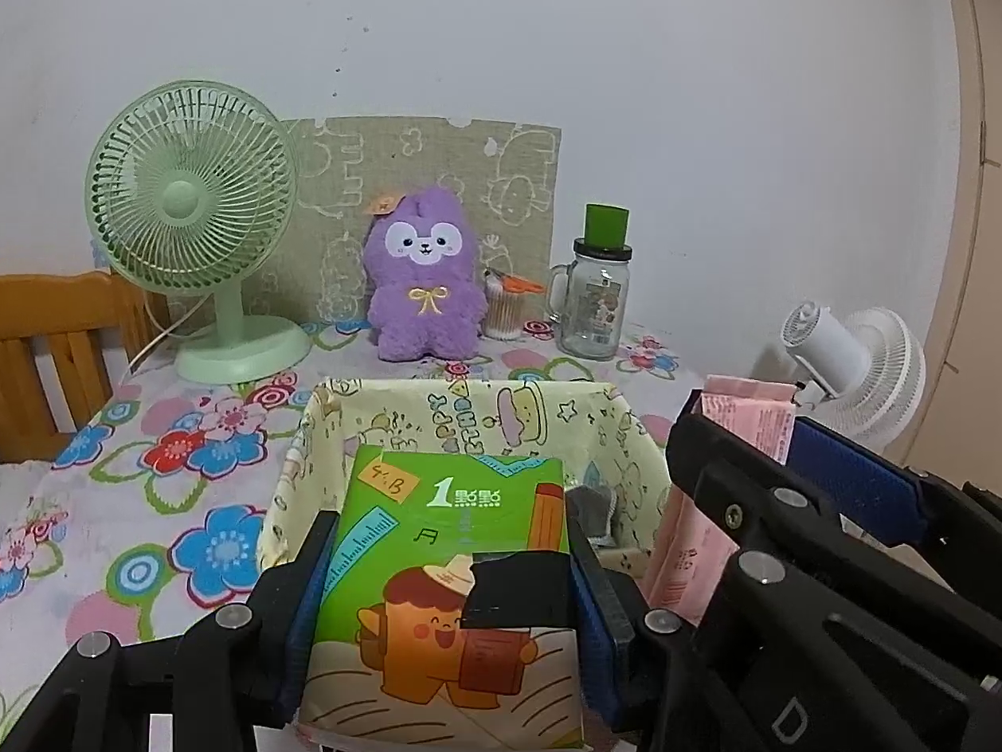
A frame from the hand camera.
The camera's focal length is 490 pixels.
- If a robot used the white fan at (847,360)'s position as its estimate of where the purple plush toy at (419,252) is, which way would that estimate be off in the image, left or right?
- Right
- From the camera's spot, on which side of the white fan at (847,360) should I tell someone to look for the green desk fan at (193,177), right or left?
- Left
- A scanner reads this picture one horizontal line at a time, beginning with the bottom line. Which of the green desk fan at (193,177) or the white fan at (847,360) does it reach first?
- The white fan
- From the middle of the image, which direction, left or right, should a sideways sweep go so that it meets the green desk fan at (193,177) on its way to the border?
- Left
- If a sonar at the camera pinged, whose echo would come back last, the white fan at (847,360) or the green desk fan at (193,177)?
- The white fan
